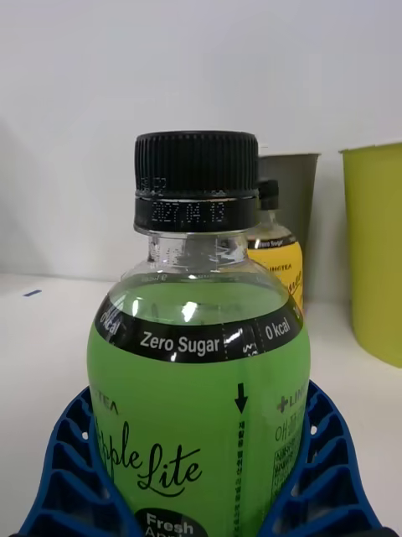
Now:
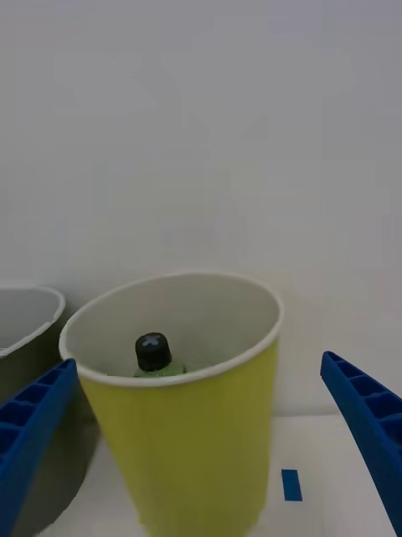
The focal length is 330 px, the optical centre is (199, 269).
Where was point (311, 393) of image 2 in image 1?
out of view
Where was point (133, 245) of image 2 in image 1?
[387, 110]
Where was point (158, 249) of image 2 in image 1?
out of view
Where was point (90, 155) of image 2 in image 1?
[365, 21]
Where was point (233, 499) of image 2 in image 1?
out of view
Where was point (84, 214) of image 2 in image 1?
[345, 80]
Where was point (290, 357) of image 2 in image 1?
out of view
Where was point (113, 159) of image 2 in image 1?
[388, 22]
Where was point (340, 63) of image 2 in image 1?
out of view
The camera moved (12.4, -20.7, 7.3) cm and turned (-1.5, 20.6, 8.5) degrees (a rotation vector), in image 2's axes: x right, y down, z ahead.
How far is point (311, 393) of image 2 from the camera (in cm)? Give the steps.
In image 1: out of view, so can't triangulate
Depth by eye ≈ 45.5 cm
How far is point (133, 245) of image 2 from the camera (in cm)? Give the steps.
In image 1: (387, 110)
Lens distortion: small
With the camera's turn undone = (387, 110) rotated by (1.5, -20.6, -8.5) degrees = (231, 102)
Disparity in y = 102 - 245 = -143 px
Pixels from centre = 102 - 269 = -167 px
Depth = (focal length * move down - pixels from centre * move ahead) / disparity = (330 * (-20.7) - (-167) * 7.3) / (-143) = (-6831 - (-1219.1)) / (-143) = -5611.9 / (-143) = 39.2 cm
